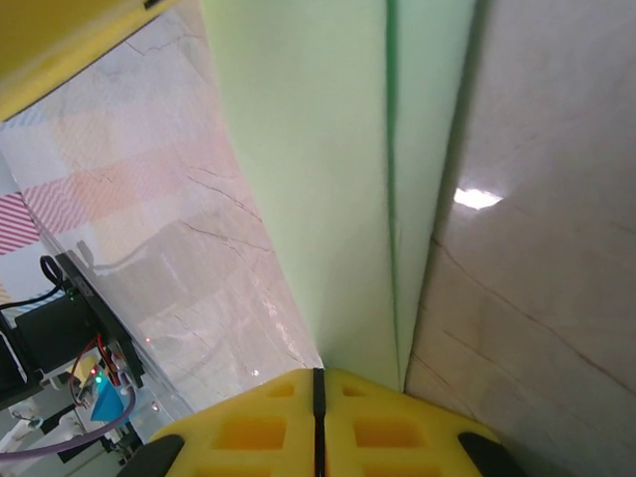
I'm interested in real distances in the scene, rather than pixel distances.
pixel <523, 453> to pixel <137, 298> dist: 22.4 cm
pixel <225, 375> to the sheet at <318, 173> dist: 12.5 cm
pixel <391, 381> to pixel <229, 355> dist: 8.9 cm
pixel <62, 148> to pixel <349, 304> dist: 21.3 cm
